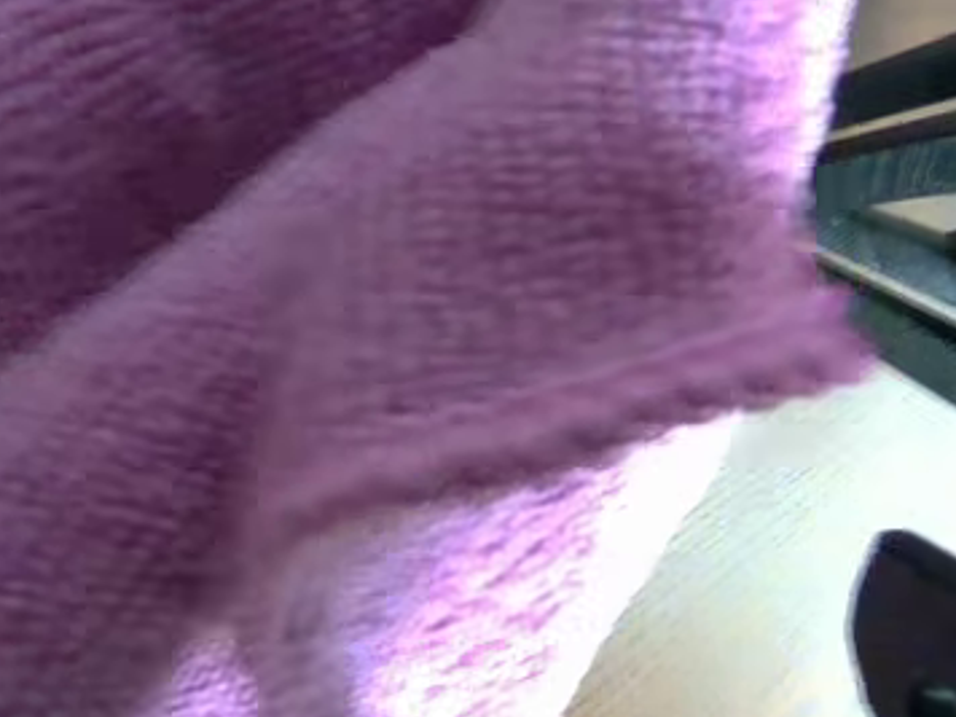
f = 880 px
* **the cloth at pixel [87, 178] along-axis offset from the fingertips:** 0.012 metres
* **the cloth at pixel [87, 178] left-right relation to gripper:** left
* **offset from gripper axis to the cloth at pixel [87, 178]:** 0.034 metres to the left / 0.041 metres up
